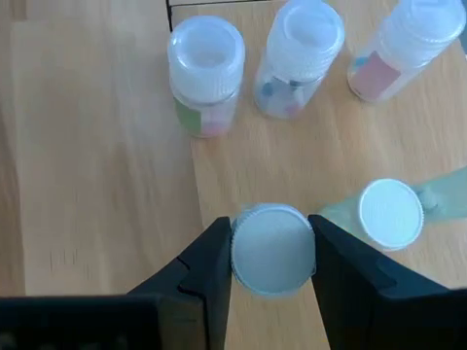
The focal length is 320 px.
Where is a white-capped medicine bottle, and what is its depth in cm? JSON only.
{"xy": [422, 25], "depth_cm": 14.7}
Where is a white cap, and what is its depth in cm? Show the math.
Position in the image: (206, 43)
Edges: (168, 59), (243, 59)
Size in pixels = 243 - 168 = 75 px
Physical size ~ 3.1 cm
Depth = focal length * physical size / size in pixels = 320 * 3.1 / 75 = 13.2 cm
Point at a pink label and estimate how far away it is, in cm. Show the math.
Position in the image: (375, 77)
Edges: (360, 67), (385, 89)
Size in pixels = sqrt((385 - 360)**2 + (89 - 67)**2) = 33 px
Physical size ~ 1.9 cm
Depth = focal length * physical size / size in pixels = 320 * 1.9 / 33 = 18.4 cm
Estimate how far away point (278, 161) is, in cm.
18.4
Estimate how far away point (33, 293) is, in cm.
19.2
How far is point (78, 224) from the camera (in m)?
0.205
